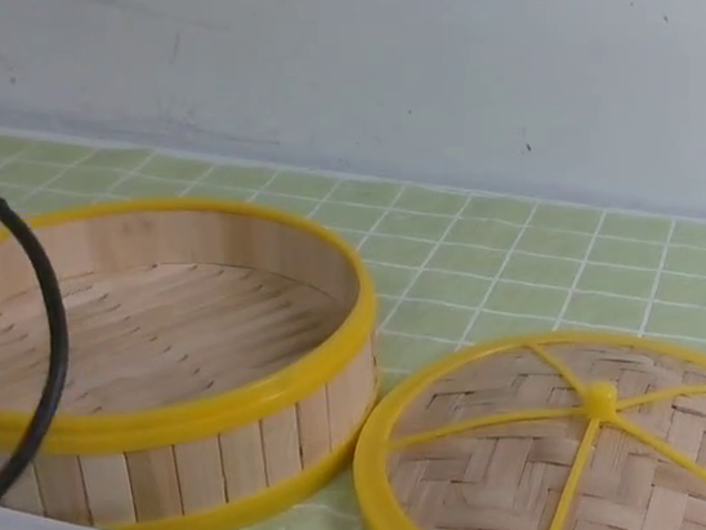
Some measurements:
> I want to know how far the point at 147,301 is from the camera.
The point at 147,301 lies at roughly 65.1 cm from the camera.
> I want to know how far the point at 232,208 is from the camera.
The point at 232,208 lies at roughly 67.2 cm from the camera.
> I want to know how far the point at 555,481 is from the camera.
The point at 555,481 lies at roughly 49.8 cm from the camera.
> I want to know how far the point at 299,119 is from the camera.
The point at 299,119 lies at roughly 87.8 cm from the camera.
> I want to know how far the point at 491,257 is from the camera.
The point at 491,257 lies at roughly 76.6 cm from the camera.
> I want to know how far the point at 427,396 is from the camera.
The point at 427,396 lies at roughly 57.7 cm from the camera.
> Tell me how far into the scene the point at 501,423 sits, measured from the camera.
The image puts the point at 501,423 at a depth of 53.8 cm.
